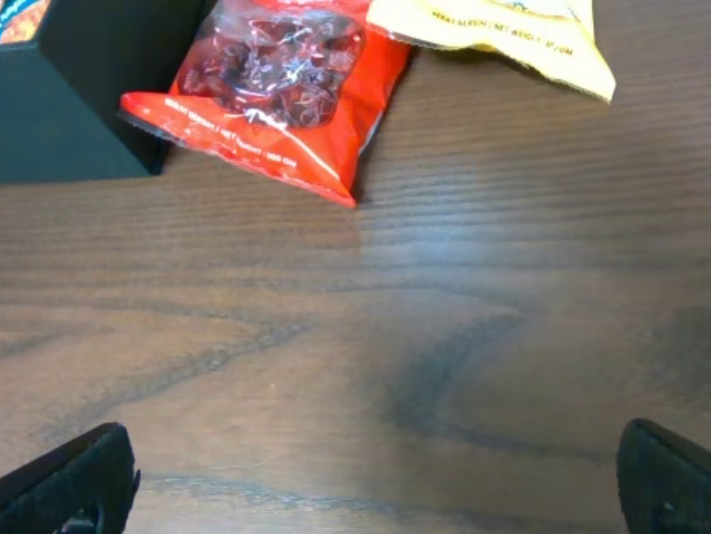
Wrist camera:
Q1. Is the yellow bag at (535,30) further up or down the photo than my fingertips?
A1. up

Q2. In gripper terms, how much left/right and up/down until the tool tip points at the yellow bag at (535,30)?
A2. 0.069 m right; 0.078 m up

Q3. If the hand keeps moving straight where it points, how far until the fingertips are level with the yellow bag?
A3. approx. 0.162 m

